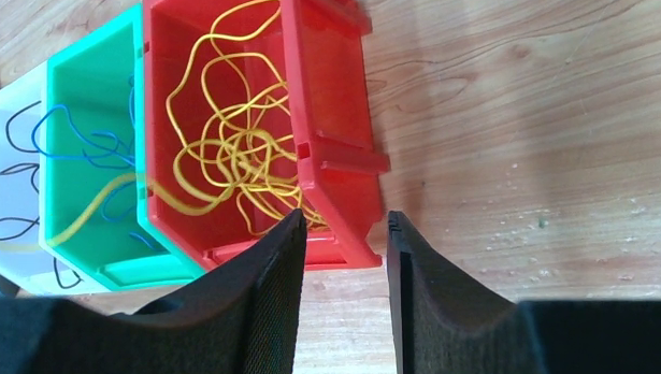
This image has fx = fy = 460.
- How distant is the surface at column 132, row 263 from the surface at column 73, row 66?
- Approx. 15.4 centimetres.
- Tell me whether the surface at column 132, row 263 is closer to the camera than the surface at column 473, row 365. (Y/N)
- N.
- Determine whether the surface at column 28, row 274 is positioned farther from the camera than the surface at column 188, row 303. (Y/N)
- Y.
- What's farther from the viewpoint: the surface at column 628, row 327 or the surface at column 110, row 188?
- The surface at column 110, row 188.
